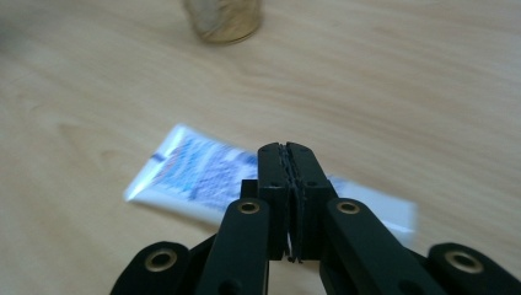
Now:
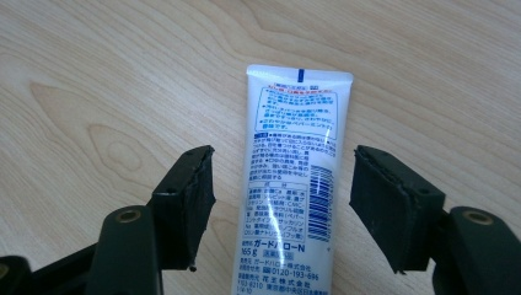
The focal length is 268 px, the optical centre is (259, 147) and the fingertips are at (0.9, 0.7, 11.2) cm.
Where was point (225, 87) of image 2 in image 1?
[216, 117]
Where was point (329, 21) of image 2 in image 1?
[298, 66]
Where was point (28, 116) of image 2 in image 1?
[55, 148]
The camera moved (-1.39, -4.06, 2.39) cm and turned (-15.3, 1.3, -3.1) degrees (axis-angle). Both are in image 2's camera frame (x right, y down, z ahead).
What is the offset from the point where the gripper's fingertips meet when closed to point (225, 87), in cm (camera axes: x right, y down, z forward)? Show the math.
In image 1: (216, 117)
Lens distortion: small
Without the rotation = (216, 117) rotated by (15.3, -1.3, 3.1) degrees = (210, 37)
Parallax in y = 37 − 87 = -50 px
Pixels from centre = 37 − 147 = -110 px
Depth = (focal length × move down − pixels from centre × move ahead) / parallax = (268 × (-4.06) − (-110) × 2.39) / (-50) = (-1088.08 − (-262.9)) / (-50) = -825.18 / (-50) = 16.5 cm
Right of the camera = (x − centre x) × depth / focal length = (225 − 259) × 16.5 / 268 = -2.1 cm
Down from the camera = (y − centre y) × depth / focal length = (87 − 147) × 16.5 / 268 = -3.7 cm
Offset = (right, down, depth) − fingertips = (-2.1, -3.7, 16.5) − (0.9, 0.7, 11.2) = (-3.0, -4.4, 5.3) cm
If I closed now, would that point be between the fingertips? no
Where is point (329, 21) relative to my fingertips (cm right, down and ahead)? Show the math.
In image 1: (298, 66)
Lens distortion: small
Without the rotation = (298, 66) rotated by (15.3, -1.3, 3.1) degrees = (303, -18)
Parallax in y = -18 − 21 = -39 px
Pixels from centre = -18 − 147 = -165 px
Depth = (focal length × move down − pixels from centre × move ahead) / parallax = (268 × (-4.06) − (-165) × 2.39) / (-39) = (-1088.08 − (-394.35)) / (-39) = -693.73 / (-39) = 17.8 cm
Right of the camera = (x − centre x) × depth / focal length = (329 − 259) × 17.8 / 268 = 4.6 cm
Down from the camera = (y − centre y) × depth / focal length = (21 − 147) × 17.8 / 268 = -8.4 cm
Offset = (right, down, depth) − fingertips = (4.6, -8.4, 17.8) − (0.9, 0.7, 11.2) = (3.7, -9.1, 6.6) cm
If I closed now, would that point be between the fingertips? no
